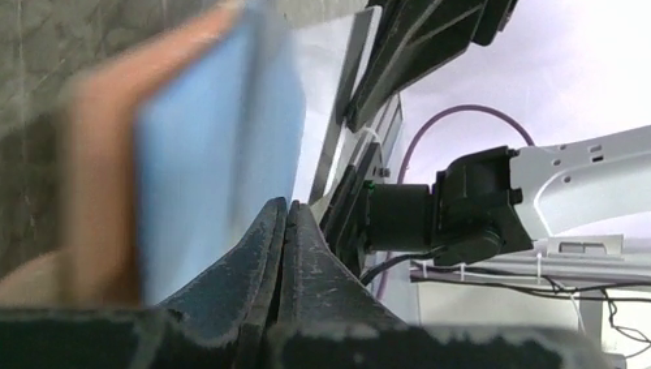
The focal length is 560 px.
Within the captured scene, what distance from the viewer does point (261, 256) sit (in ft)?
0.334

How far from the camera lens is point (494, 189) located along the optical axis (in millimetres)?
462

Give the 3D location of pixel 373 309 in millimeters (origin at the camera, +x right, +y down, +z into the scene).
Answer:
(7, 17, 81)

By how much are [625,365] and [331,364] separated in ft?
3.201

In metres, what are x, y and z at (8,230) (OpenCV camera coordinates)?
(-0.088, 0.013, 0.155)

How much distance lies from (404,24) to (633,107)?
59.9 centimetres

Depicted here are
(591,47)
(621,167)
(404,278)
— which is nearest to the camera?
(621,167)

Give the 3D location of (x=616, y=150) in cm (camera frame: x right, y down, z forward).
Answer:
(21.5, -2.6, 41.8)

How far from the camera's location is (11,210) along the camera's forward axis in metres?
0.155

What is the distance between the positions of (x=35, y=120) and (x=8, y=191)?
0.89 inches

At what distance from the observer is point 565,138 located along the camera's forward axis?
0.740 metres

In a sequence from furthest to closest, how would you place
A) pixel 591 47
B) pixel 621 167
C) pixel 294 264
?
pixel 591 47 → pixel 621 167 → pixel 294 264

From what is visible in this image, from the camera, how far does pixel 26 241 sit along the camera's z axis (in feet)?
0.528

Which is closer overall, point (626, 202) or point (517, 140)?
point (626, 202)

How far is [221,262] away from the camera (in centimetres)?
9.9

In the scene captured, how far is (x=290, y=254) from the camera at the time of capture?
103 millimetres

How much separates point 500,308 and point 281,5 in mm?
904

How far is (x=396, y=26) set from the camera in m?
0.210

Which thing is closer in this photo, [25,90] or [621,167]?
[25,90]

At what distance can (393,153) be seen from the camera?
0.734 m

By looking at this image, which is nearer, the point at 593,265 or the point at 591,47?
the point at 591,47

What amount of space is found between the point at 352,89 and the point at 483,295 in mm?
962
